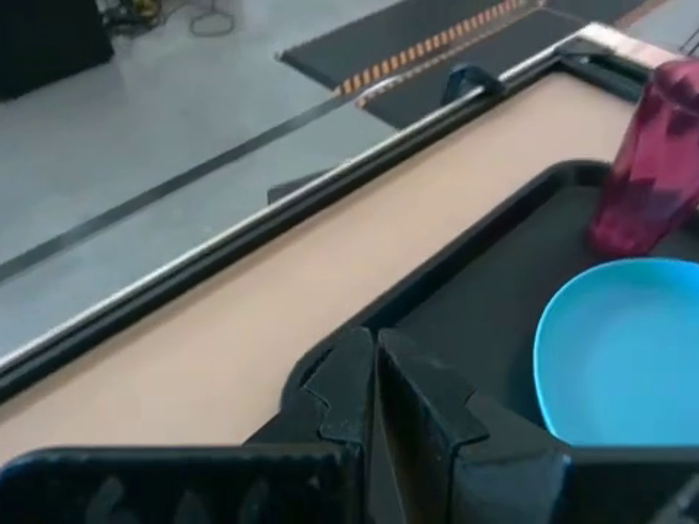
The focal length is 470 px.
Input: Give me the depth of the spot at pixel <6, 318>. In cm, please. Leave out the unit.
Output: 140.7
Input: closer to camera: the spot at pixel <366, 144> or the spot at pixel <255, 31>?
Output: spot at pixel <366, 144>
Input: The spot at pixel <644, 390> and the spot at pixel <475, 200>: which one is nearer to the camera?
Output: spot at pixel <644, 390>
